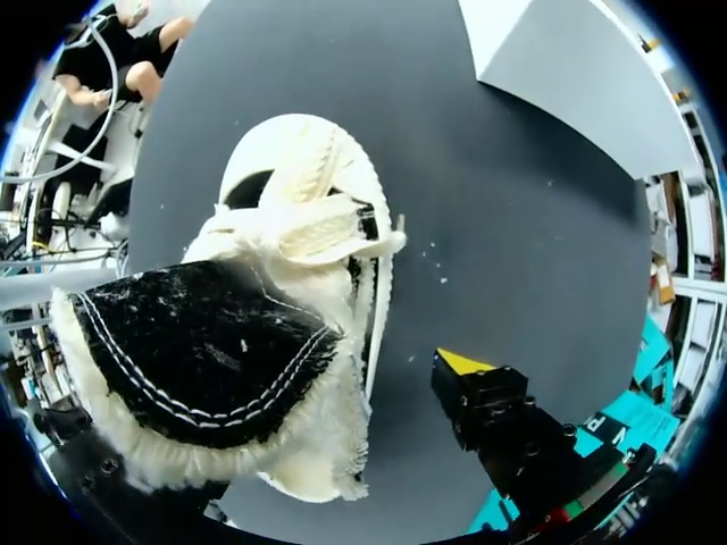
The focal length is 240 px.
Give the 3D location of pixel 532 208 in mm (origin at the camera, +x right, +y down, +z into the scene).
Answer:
(132, -48, 151)

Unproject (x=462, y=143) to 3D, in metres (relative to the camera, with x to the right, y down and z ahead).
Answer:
(0.072, -0.092, 0.149)

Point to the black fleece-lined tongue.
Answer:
[206, 353]

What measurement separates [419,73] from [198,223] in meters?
0.213

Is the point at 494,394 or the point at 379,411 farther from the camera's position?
the point at 379,411

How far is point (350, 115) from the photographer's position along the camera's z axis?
147 millimetres

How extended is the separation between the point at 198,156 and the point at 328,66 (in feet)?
0.427

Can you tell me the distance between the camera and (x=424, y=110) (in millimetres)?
147

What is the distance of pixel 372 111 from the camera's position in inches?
5.78

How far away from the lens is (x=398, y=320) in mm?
155

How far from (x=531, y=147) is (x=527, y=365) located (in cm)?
18.6

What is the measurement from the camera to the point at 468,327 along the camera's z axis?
15.6 cm

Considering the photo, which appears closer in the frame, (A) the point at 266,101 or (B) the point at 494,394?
(B) the point at 494,394

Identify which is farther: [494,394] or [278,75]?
[278,75]

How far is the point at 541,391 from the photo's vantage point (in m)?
0.160

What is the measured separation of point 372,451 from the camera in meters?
0.161

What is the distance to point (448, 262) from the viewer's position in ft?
0.502

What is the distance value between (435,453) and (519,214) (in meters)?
0.214
